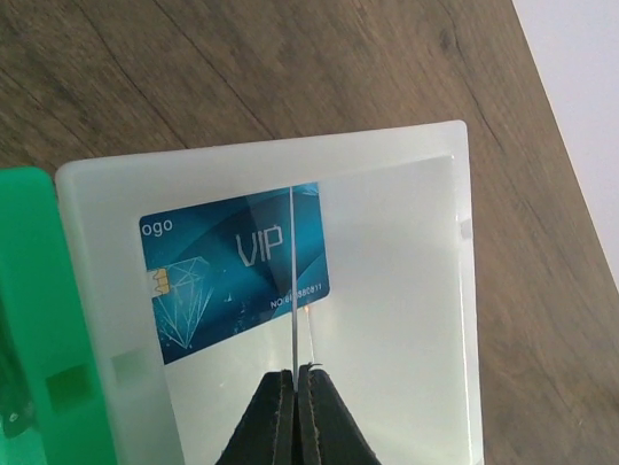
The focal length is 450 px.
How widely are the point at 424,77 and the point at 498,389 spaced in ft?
0.793

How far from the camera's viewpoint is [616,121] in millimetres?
370

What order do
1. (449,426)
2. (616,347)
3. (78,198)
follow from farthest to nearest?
(616,347) → (449,426) → (78,198)

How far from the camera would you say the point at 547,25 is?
1.099 ft

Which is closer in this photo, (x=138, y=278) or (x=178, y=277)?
(x=138, y=278)

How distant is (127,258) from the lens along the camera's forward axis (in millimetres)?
73

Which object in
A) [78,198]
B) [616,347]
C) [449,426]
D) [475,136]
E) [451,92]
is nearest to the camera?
[78,198]

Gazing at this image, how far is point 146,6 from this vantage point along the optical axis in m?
0.152

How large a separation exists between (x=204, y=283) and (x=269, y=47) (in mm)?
103

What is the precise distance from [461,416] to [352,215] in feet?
0.270

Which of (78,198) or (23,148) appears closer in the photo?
(78,198)

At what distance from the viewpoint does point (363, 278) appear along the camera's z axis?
17.9cm

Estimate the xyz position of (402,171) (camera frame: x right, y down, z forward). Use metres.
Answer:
(0.031, -0.020, 0.149)

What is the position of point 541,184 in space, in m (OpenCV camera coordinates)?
(0.195, -0.040, 0.382)

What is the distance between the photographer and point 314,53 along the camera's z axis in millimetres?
204

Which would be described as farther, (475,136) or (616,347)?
(616,347)

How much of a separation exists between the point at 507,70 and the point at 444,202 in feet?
0.773

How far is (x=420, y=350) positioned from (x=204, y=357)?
0.268ft

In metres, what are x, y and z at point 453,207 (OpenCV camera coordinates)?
(0.046, -0.008, 0.144)

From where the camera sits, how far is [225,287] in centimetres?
15.7

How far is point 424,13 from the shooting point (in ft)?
0.848

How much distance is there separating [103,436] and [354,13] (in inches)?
8.32

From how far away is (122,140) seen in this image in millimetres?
149
